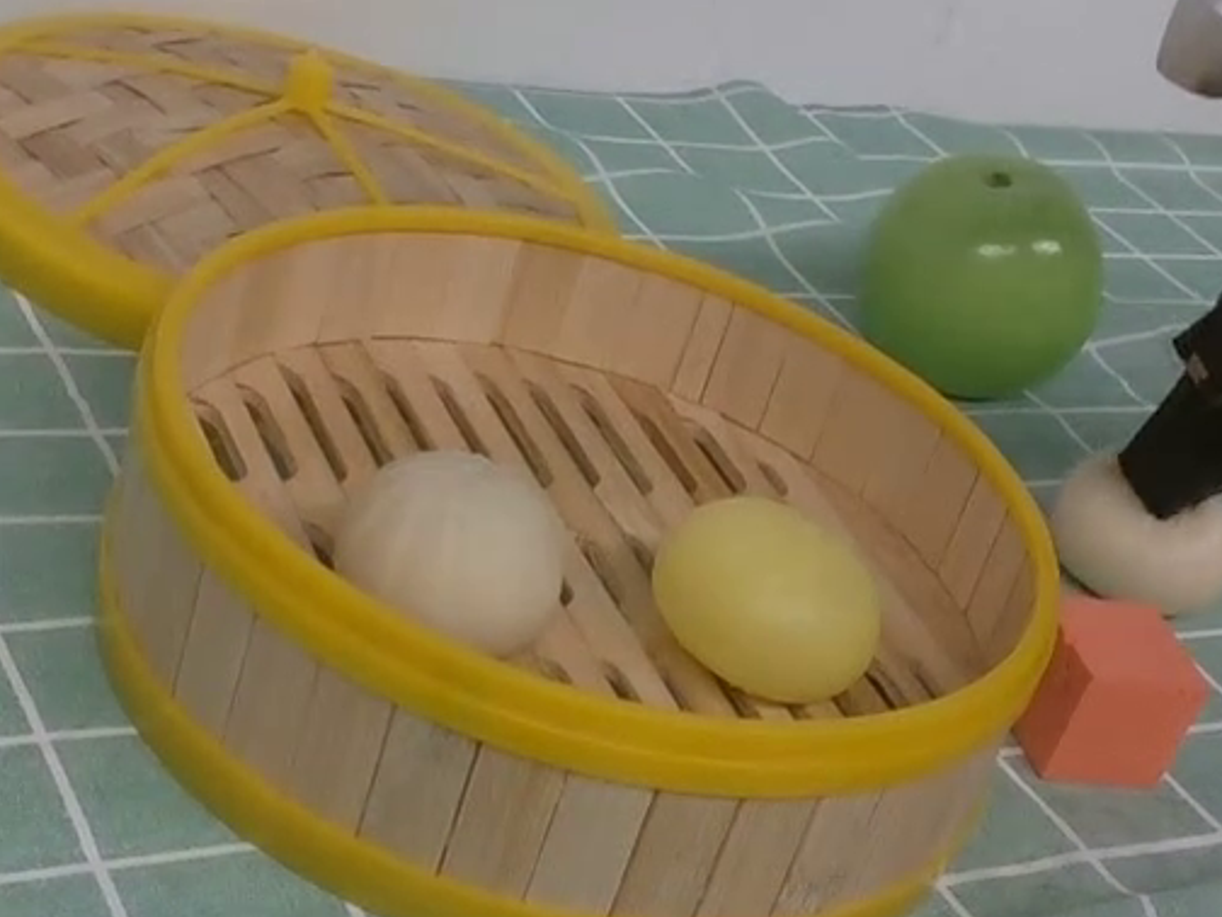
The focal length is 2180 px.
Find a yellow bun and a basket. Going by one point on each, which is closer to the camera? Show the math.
Yellow bun: pixel (767, 597), depth ~ 48.8 cm
Basket: pixel (595, 816), depth ~ 42.8 cm
Depths: 42.8 < 48.8
Closer to the camera: basket
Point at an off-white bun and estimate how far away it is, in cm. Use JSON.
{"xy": [1155, 561], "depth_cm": 59.6}
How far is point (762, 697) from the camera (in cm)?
49.7
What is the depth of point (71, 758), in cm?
45.9
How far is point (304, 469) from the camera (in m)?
0.523
